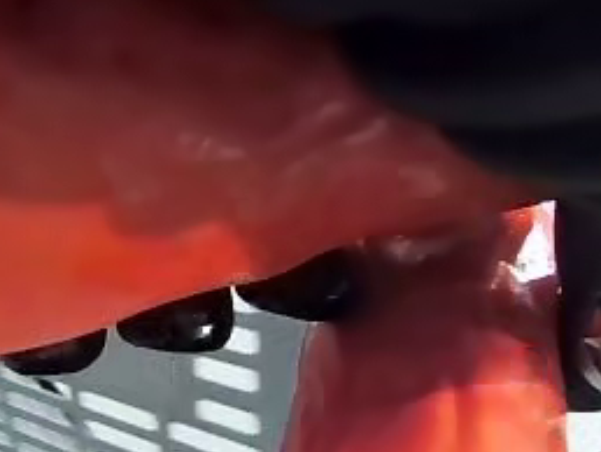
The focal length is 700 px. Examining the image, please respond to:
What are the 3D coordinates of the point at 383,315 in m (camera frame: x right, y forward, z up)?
(0.011, 0.101, -0.013)

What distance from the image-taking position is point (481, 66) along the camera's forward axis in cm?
5.7

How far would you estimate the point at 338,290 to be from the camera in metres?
0.105

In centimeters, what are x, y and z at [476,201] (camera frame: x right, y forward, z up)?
(1.8, 7.9, 0.2)

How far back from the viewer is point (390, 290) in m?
0.103

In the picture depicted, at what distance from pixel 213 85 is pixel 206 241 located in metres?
0.016

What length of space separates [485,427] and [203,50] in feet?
0.205

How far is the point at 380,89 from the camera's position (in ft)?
0.210

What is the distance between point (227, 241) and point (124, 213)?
0.012 m

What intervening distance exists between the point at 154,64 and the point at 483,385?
2.38 inches

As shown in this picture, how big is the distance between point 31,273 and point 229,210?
0.021 m

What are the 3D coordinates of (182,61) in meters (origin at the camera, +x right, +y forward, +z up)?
(-0.011, 0.063, 0.014)

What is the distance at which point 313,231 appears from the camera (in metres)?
0.077

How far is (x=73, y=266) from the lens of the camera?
69 mm

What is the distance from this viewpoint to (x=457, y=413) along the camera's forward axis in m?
0.095

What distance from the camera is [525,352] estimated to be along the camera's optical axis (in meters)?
0.099

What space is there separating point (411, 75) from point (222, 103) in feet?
0.053

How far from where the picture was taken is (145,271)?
7.3cm
